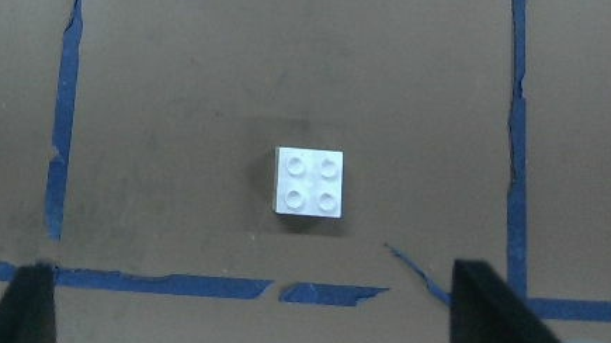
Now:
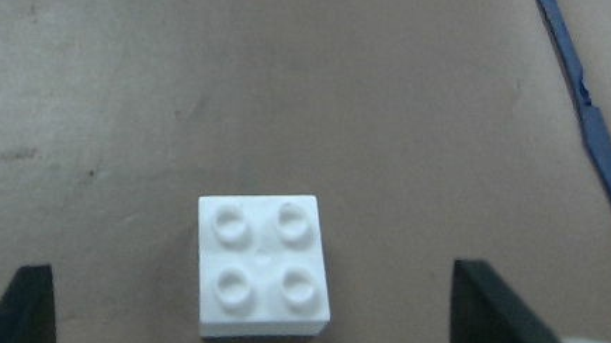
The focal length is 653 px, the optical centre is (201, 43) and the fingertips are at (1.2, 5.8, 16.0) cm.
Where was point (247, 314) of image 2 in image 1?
[300, 210]
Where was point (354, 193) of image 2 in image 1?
[366, 140]
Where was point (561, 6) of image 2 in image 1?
[528, 23]
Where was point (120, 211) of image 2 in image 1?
[232, 138]
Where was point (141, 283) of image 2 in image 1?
[242, 179]
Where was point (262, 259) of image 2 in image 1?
[310, 184]
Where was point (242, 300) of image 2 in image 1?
[298, 206]
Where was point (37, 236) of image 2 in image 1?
[188, 150]
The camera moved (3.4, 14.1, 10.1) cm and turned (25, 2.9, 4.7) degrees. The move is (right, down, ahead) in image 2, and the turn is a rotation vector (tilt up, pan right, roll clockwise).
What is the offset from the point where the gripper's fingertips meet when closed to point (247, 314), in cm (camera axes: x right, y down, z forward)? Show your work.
Same point in image 1: (300, 210)
Lens distortion: small
Corrected for the turn = (300, 210) rotated by (-25, -2.9, -4.7) degrees = (316, 564)
Shift in y = 564 − 314 = 250 px
Pixels from centre = 564 − 43 = 521 px
Depth = (focal length × move down − pixels from centre × move ahead) ÷ shift = (653 × 14.1 − 521 × 10.1) ÷ 250 = (9207.3 − 5262.1) ÷ 250 = 3945.2 ÷ 250 = 15.8 cm
Right of the camera = (x − centre x) × depth ÷ focal length = (247 − 201) × 15.8 ÷ 653 = 1.1 cm
Down from the camera = (y − centre y) × depth ÷ focal length = (314 − 43) × 15.8 ÷ 653 = 6.6 cm
Offset = (right, down, depth) − fingertips = (1.1, 6.6, 15.8) − (1.2, 5.8, 16.0) = (-0.1, 0.8, -0.2) cm
Between the fingers? yes
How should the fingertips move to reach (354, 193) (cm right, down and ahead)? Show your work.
Same point in image 1: (366, 140)
Lens distortion: small
Corrected for the turn = (366, 140) rotated by (-25, -2.9, -4.7) degrees = (378, 454)
Shift in y = 454 − 193 = 261 px
Pixels from centre = 454 − 43 = 411 px
Depth = (focal length × move down − pixels from centre × move ahead) ÷ shift = (653 × 14.1 − 411 × 10.1) ÷ 261 = (9207.3 − 4151.1) ÷ 261 = 5056.2 ÷ 261 = 19.4 cm
Right of the camera = (x − centre x) × depth ÷ focal length = (354 − 201) × 19.4 ÷ 653 = 4.5 cm
Down from the camera = (y − centre y) × depth ÷ focal length = (193 − 43) × 19.4 ÷ 653 = 4.5 cm
Offset = (right, down, depth) − fingertips = (4.5, 4.5, 19.4) − (1.2, 5.8, 16.0) = (3.3, -1.3, 3.4) cm
Between the fingers? no
